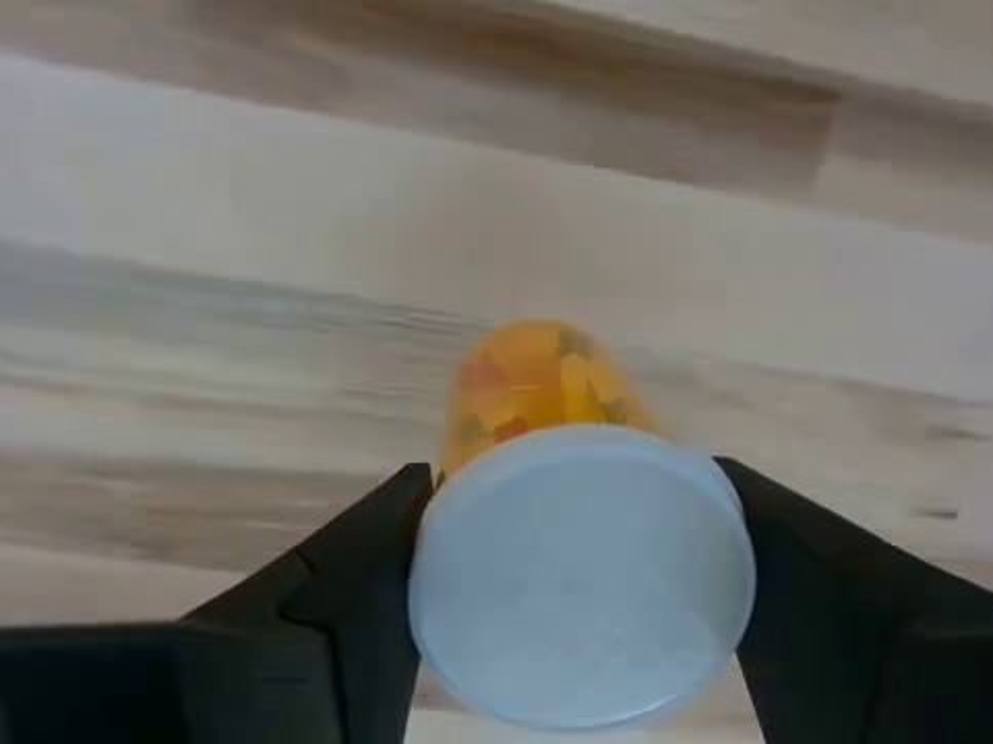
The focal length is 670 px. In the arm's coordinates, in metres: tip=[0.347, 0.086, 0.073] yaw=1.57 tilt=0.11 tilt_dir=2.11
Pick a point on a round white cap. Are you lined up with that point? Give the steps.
Round white cap: at (582, 575)
Where the gripper would land: (562, 495)
Offset right in the image ≈ -0.003 m
Offset up in the image ≈ 0.005 m, ignoring height (the point only appears below the landing spot because of the viewpoint)
Image right, in the arm's axes = (cos(yaw), sin(yaw)) = (cos(1.57), sin(1.57)) = (0.001, 1.000)
Image up, in the arm's axes = (-sin(yaw), cos(yaw)) = (-1.000, 0.001)
Move = offset right × image right + offset up × image up = -0.003 × (0.001, 1.000) + 0.005 × (-1.000, 0.001) = (-0.005, -0.003) m
Goal = tip + move = (0.347, 0.086) + (-0.005, -0.003) = (0.342, 0.083) m
Length of the move = √((-0.005)² + (-0.003)²) = 0.006 m
Lined up (within 0.02 m)? 0.006 < 0.02, so yes
